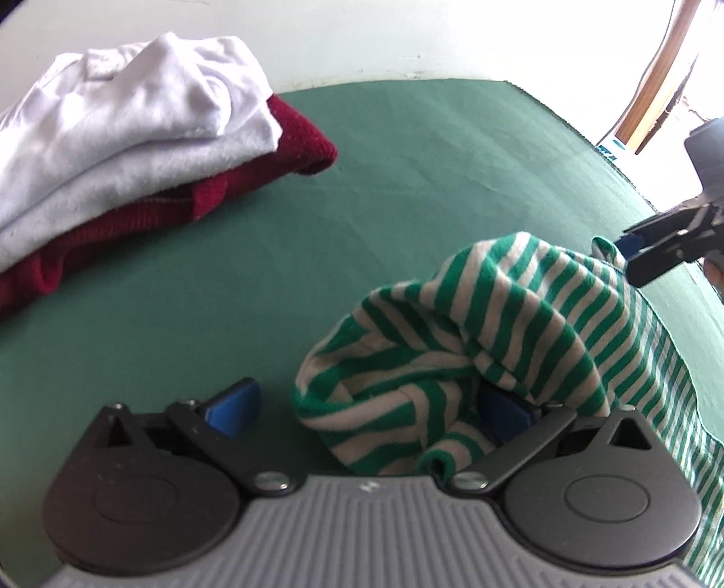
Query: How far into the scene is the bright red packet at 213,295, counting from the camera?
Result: This photo doesn't show any bright red packet.
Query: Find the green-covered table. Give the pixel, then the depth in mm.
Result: 407,158, 263 mm
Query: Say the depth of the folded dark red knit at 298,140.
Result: about 192 mm
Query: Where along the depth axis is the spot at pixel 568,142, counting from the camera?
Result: about 380 mm
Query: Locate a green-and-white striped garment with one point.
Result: 498,312
